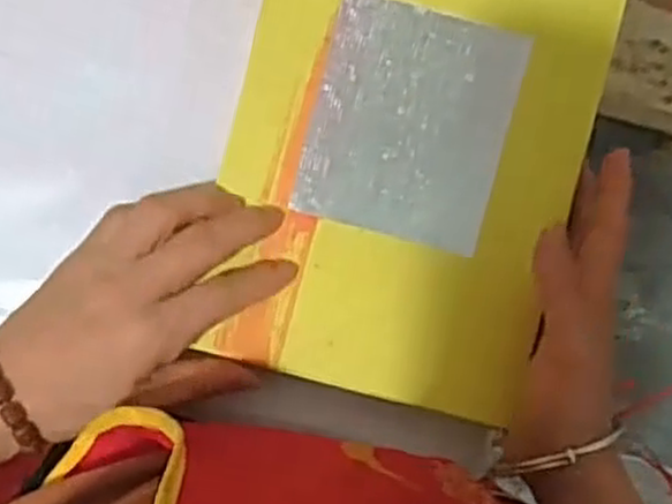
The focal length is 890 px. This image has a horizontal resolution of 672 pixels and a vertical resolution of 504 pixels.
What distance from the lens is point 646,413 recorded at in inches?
54.69

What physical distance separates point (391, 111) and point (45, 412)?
0.203m

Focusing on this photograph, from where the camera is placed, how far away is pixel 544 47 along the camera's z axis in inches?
16.62

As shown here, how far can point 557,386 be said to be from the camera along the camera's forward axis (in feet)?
1.235

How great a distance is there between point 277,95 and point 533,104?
11.8 centimetres

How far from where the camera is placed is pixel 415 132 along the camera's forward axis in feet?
1.373

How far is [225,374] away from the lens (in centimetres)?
39.1

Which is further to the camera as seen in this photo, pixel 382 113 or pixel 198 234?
pixel 382 113

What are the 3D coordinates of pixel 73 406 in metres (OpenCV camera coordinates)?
(-0.106, 0.062, 0.353)

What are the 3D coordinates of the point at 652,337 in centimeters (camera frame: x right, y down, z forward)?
(48.6, 13.3, 138.4)

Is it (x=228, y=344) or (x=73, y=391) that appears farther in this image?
(x=228, y=344)

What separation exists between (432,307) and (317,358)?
2.27 inches

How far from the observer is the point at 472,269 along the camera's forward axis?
412mm

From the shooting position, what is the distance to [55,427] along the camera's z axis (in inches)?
13.96

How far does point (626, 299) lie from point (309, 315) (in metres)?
1.105

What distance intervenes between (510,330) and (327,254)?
89mm

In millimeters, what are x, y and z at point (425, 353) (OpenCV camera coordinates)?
(41, 47, 406)

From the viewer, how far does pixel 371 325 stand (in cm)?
40.6

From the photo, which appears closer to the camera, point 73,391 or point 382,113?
point 73,391

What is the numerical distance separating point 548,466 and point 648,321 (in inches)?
42.62

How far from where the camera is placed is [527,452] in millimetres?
379
